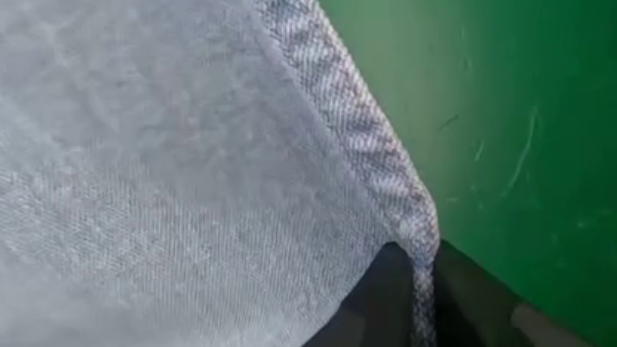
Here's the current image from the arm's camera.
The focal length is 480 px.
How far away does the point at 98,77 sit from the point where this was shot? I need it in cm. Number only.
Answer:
14.7
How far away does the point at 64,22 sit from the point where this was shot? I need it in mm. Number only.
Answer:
145
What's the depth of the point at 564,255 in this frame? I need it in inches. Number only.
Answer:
6.9
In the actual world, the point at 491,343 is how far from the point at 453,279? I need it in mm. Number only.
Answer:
21
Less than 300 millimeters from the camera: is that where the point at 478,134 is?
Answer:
yes
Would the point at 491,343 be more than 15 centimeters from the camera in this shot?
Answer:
no
